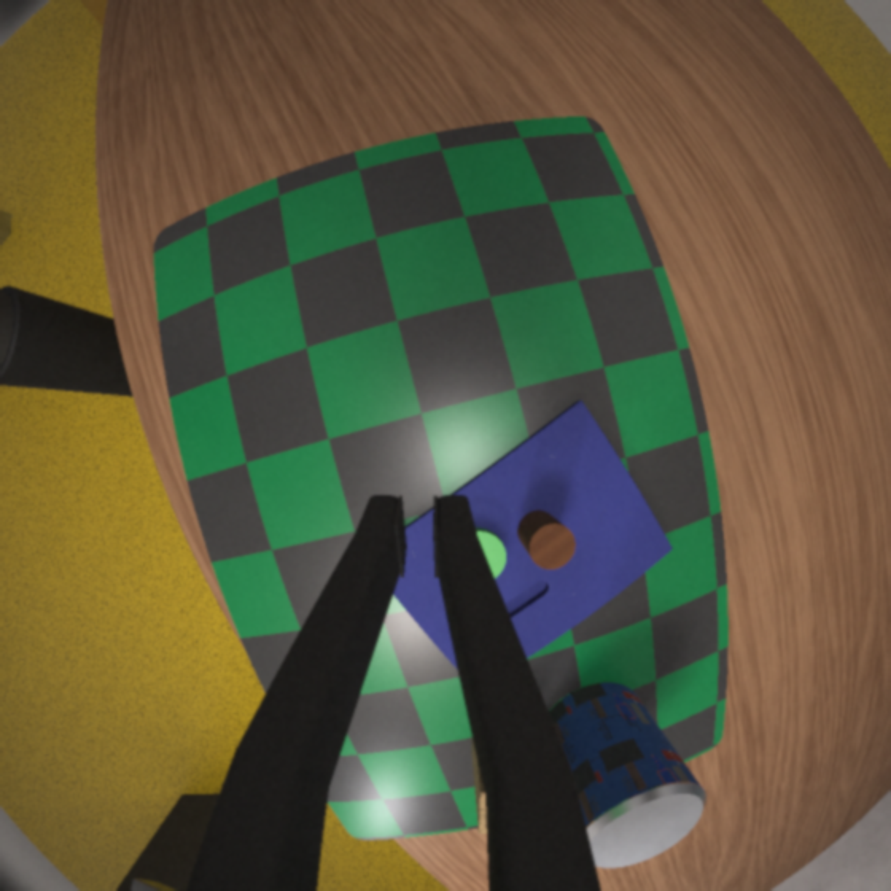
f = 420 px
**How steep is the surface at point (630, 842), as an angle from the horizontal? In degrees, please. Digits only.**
0

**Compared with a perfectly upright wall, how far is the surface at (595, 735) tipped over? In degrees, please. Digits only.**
0

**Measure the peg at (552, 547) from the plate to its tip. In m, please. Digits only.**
0.034

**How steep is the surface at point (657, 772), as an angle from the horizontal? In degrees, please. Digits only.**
90

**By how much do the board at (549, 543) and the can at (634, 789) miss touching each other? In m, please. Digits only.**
0.046

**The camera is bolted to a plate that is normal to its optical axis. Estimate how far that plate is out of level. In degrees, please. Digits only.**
2

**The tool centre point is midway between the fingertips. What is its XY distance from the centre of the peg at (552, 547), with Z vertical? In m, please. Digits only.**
0.065

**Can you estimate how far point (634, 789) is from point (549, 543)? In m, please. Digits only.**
0.134

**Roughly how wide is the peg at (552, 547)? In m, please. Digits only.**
0.023

